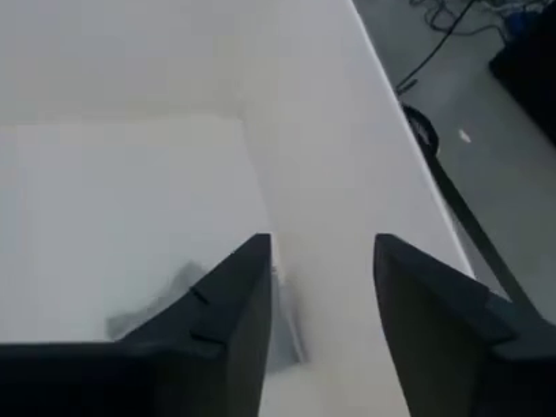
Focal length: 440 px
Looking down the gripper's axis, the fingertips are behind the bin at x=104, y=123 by 0.339 m.
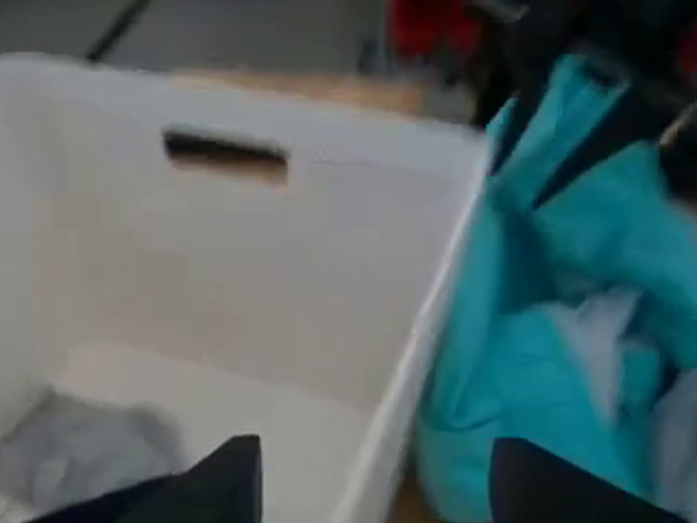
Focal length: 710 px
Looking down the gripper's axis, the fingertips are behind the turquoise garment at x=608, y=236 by 0.350 m.
